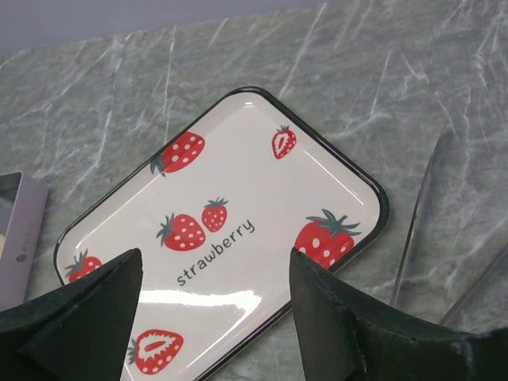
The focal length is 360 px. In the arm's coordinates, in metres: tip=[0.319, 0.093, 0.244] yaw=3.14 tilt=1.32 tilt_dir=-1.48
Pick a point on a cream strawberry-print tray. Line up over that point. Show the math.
Cream strawberry-print tray: at (248, 185)
Spot straight below the gripper: (301, 325)
Gap right in the image ~ -0.048 m
Gap up in the image ~ 0.162 m
Image right, in the arm's axes = (cos(yaw), sin(yaw)) = (cos(3.14), sin(3.14)) = (-1.000, 0.002)
Image up, in the arm's axes = (-sin(yaw), cos(yaw)) = (-0.002, -1.000)
Move = gap right * image right + gap up * image up = -0.048 * (-1.000, 0.002) + 0.162 * (-0.002, -1.000) = (0.048, -0.162) m
Target = tip + move = (0.319, 0.093) + (0.048, -0.162) = (0.367, -0.069) m
Length of the move = sqrt(0.048**2 + (-0.162)**2) = 0.169 m
Lined up before the move (within 0.02 m)? 0.169 >= 0.02, so no
